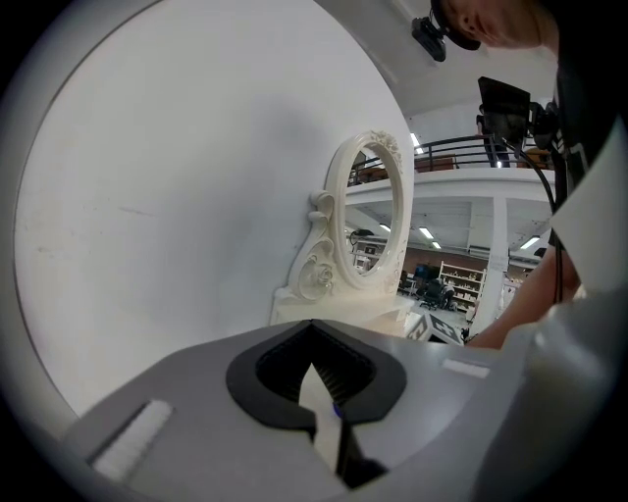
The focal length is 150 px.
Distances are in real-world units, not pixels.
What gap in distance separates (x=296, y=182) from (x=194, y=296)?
385mm

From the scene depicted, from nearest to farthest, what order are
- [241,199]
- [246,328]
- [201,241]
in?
1. [201,241]
2. [241,199]
3. [246,328]

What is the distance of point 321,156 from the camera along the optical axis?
0.421 m

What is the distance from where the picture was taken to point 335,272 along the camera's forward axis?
46.9cm

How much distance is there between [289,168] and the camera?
1.217 feet

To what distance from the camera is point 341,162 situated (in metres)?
0.420

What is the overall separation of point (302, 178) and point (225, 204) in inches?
8.66

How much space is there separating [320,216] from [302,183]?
0.107m

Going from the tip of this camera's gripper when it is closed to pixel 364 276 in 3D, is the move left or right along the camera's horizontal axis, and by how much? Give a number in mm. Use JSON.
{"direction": "right", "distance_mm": 206}

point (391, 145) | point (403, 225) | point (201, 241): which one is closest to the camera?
point (201, 241)

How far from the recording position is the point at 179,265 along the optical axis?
255 millimetres

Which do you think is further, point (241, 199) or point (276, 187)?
point (276, 187)

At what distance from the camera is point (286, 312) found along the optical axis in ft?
1.205

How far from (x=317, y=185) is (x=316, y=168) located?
0.055 metres

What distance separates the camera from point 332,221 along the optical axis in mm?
420

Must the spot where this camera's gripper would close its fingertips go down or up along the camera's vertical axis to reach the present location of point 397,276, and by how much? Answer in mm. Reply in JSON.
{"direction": "down", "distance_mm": 106}

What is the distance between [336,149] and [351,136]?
4.83 inches

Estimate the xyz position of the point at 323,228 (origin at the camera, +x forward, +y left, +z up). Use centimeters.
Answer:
(41.6, -3.6, 5.7)

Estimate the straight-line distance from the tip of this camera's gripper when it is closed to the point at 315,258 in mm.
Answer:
303

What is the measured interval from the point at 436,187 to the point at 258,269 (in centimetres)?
312.6

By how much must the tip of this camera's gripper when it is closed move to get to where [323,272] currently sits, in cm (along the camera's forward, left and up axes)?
(30.6, -2.8, -1.2)

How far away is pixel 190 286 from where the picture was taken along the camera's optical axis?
273 millimetres

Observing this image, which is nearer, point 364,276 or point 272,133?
point 272,133

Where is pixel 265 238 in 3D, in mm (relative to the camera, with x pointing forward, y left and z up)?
(363, 113, 26)

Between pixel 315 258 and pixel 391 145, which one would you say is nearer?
pixel 315 258

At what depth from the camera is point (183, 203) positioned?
246mm

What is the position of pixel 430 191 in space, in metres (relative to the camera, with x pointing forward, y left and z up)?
(2.162, -2.168, 1.041)
